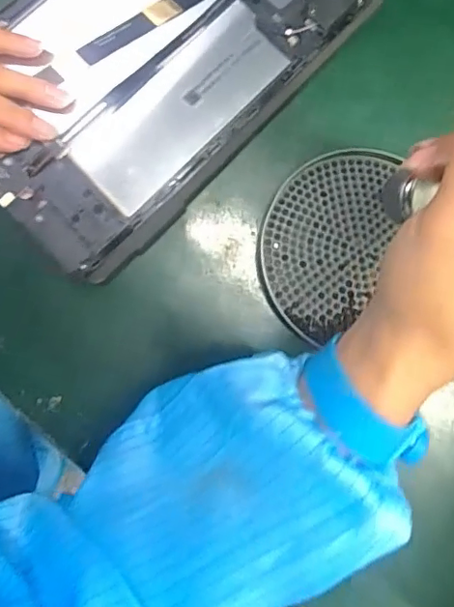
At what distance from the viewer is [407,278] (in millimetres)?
190

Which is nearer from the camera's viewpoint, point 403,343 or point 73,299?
point 403,343

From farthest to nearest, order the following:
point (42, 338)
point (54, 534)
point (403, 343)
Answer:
1. point (42, 338)
2. point (54, 534)
3. point (403, 343)

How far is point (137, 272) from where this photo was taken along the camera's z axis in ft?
1.06

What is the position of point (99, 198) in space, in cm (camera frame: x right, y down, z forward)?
(-7.0, -6.0, 28.9)

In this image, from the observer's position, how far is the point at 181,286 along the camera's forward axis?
32.4 centimetres

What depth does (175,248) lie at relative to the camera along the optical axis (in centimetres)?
32.2

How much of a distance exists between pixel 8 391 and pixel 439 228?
0.817 feet

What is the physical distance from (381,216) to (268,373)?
0.13m

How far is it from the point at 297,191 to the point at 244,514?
0.538 feet

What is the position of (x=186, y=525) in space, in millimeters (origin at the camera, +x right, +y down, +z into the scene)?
(-16, 82, 248)

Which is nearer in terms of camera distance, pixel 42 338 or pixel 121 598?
pixel 121 598

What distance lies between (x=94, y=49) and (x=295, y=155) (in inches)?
5.32

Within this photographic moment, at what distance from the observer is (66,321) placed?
1.058ft

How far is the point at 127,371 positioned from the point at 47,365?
4.5cm

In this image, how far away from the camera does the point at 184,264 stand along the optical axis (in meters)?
0.32

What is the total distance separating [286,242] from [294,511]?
140 mm

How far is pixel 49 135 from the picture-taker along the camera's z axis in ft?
0.92

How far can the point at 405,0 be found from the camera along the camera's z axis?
0.32 m

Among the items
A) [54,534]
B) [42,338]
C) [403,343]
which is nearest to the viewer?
[403,343]

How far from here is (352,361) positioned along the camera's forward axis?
0.22 metres

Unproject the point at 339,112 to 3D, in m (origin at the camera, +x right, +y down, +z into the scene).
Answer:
(0.072, -0.121, 0.318)

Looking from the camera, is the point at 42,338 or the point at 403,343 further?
the point at 42,338
